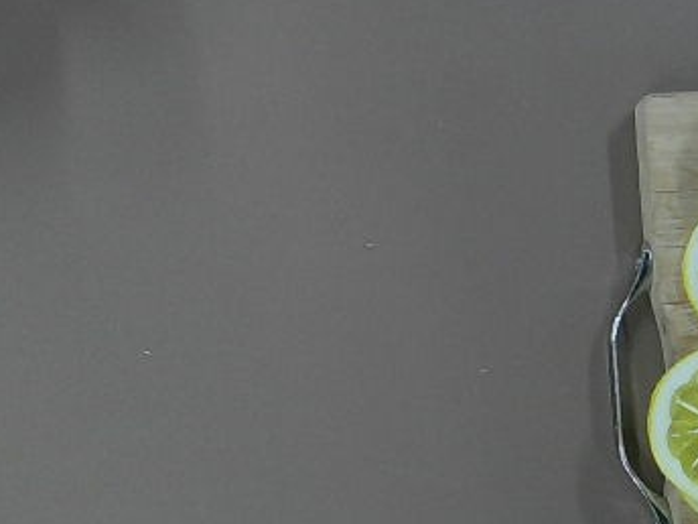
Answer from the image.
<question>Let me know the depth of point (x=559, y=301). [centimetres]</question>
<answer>38.4 centimetres</answer>
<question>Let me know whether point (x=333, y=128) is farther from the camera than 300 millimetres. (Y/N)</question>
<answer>Y</answer>
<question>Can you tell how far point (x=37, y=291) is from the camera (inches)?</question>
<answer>15.6 inches</answer>
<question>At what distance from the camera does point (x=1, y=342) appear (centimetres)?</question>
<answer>39.5 centimetres</answer>
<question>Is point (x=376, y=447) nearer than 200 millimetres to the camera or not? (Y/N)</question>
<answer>N</answer>
